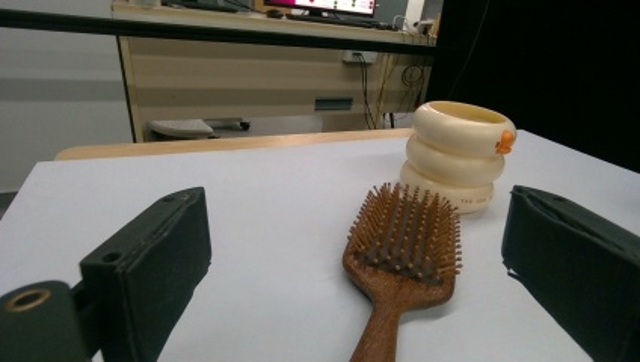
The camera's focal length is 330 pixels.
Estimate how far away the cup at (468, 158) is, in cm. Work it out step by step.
True size ≈ 9.4 cm
Opposite edges: (411, 136), (501, 171)
Apparent size = √((501 - 411)² + (171 - 136)²) = 97 px
Depth = focal length · true size / apparent size = 330 · 9.4 / 97 = 32.0 cm
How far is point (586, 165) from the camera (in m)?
0.529
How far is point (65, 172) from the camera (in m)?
0.328
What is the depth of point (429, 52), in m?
1.477
